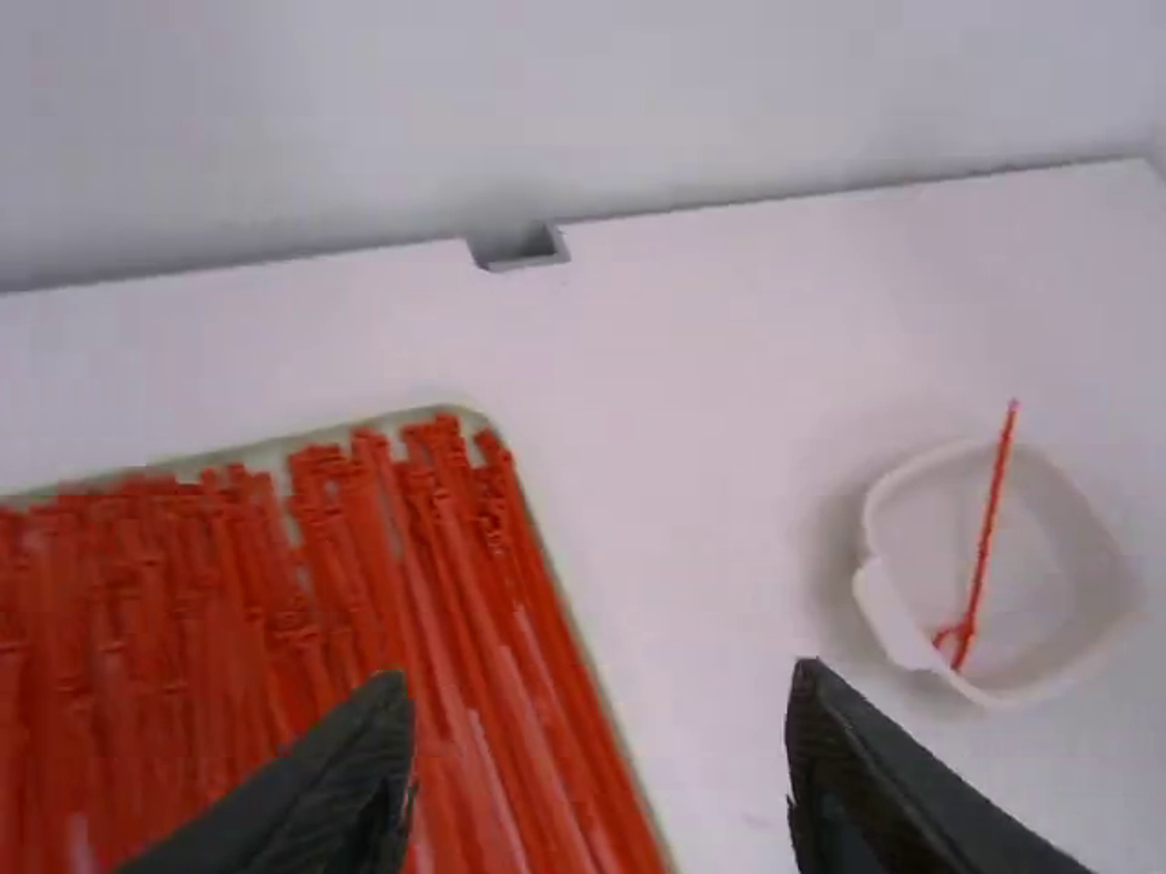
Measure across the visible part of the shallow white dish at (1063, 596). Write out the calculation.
Physical span: about 15.0 cm
Edges: (918, 455), (1055, 692)
Apparent span = sqrt((1055 - 918)^2 + (692 - 455)^2) = 274 px
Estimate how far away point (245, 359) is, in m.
0.381
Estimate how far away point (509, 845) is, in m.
0.301
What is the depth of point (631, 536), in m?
0.399
